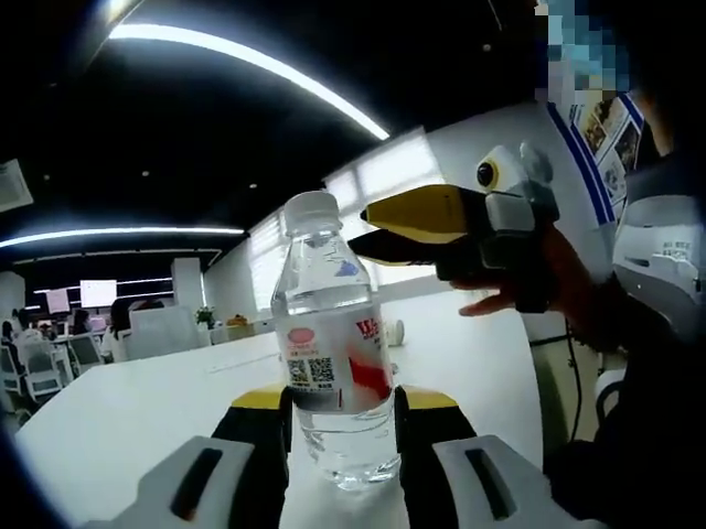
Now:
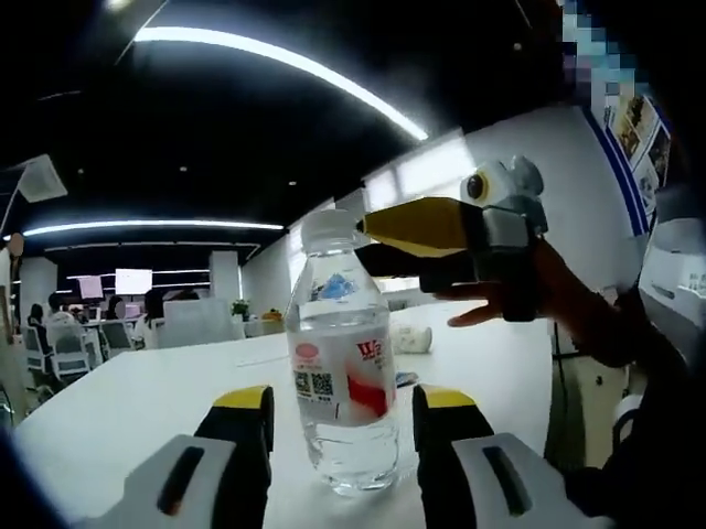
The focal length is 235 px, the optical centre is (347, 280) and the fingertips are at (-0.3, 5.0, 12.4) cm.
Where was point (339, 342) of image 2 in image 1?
[337, 322]
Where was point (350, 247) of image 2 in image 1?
[337, 228]
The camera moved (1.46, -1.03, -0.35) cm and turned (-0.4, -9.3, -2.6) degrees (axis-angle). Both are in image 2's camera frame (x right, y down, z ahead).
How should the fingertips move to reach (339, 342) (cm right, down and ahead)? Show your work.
In image 1: (337, 322)
Lens distortion: small
With the camera's turn undone = (337, 322) rotated by (0.4, 9.3, 2.6) degrees = (373, 321)
Shift in x = 373 - 339 = 34 px
Pixels from centre = 373 - 347 = 26 px
Depth = (focal length × move right - pixels from centre × move ahead) / shift = (235 × 1.46 - 26 × (-0.35)) / 34 = (343.1 - (-9.1)) / 34 = 352.2 / 34 = 10.4 cm
Right of the camera = (x - centre x) × depth / focal length = (339 - 347) × 10.4 / 235 = -0.4 cm
Down from the camera = (y - centre y) × depth / focal length = (342 - 280) × 10.4 / 235 = 2.7 cm
From the fingertips = (right, down, depth) - fingertips = (-0.4, 2.7, 10.4) - (-0.3, 5.0, 12.4) = (-0.1, -2.3, -2.0) cm
Between the fingers? no
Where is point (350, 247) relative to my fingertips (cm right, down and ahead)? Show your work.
In image 1: (337, 228)
Lens distortion: small
With the camera's turn undone = (337, 228) rotated by (0.4, 9.3, 2.6) degrees = (378, 226)
Shift in x = 378 - 350 = 28 px
Pixels from centre = 378 - 347 = 31 px
Depth = (focal length × move right - pixels from centre × move ahead) / shift = (235 × 1.46 - 31 × (-0.35)) / 28 = (343.1 - (-10.85)) / 28 = 353.95 / 28 = 12.6 cm
Right of the camera = (x - centre x) × depth / focal length = (350 - 347) × 12.6 / 235 = 0.2 cm
Down from the camera = (y - centre y) × depth / focal length = (247 - 280) × 12.6 / 235 = -1.8 cm
From the fingertips = (right, down, depth) - fingertips = (0.2, -1.8, 12.6) - (-0.3, 5.0, 12.4) = (0.5, -6.8, 0.2) cm
Between the fingers? no
